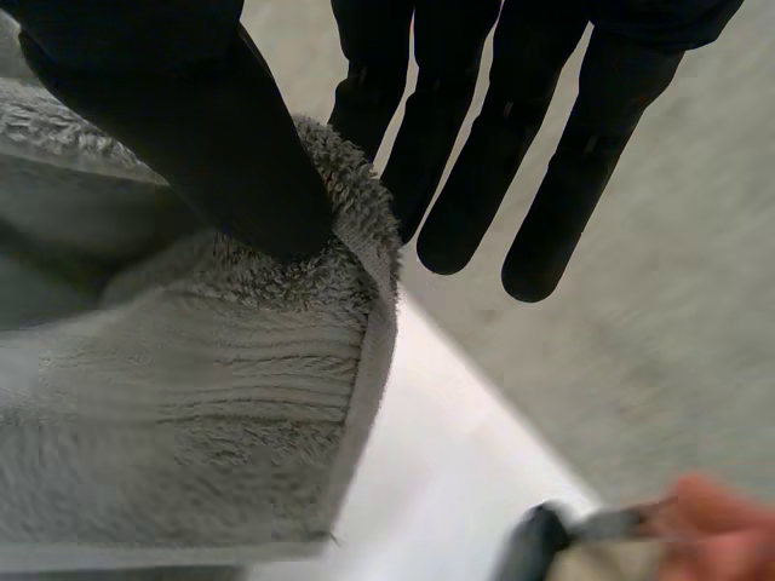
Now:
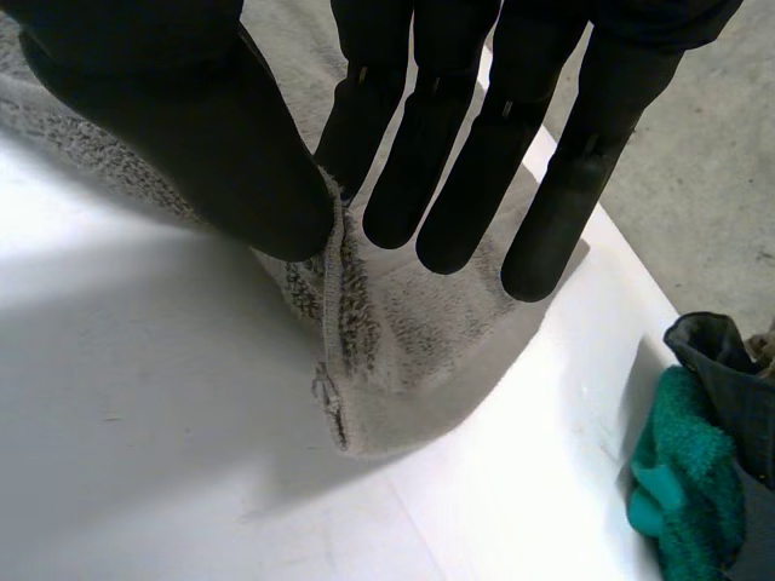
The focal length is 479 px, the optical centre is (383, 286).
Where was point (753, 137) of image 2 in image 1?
[600, 302]
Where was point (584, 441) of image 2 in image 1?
out of view
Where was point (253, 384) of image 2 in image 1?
out of view
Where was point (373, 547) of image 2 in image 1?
out of view
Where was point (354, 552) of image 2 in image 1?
out of view
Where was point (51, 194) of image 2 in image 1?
out of view
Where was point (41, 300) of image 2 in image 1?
out of view
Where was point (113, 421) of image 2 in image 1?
out of view
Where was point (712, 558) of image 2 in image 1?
out of view
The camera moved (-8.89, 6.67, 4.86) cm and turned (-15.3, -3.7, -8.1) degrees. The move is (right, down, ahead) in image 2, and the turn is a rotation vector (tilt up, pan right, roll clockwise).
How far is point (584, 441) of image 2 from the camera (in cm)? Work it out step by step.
Same point in image 1: out of view, so can't triangulate
Depth by eye ≈ 26.5 cm
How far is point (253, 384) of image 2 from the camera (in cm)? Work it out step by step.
Same point in image 1: out of view, so can't triangulate
Depth by eye ≈ 15.2 cm
